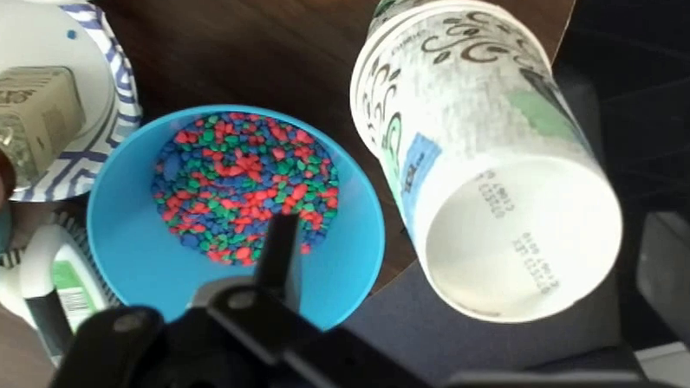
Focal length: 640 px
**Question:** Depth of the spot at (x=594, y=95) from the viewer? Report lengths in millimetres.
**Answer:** 1184 mm, roughly.

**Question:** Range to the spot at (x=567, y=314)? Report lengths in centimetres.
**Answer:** Close to 139.7 cm.

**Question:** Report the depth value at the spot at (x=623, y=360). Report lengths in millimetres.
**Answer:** Somewhere near 1458 mm.

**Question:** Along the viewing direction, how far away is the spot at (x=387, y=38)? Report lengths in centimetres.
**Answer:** Approximately 26.9 cm.

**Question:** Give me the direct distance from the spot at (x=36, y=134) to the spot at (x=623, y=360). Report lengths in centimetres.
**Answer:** Just about 143.0 cm.

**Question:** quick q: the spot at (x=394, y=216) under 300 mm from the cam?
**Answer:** No.

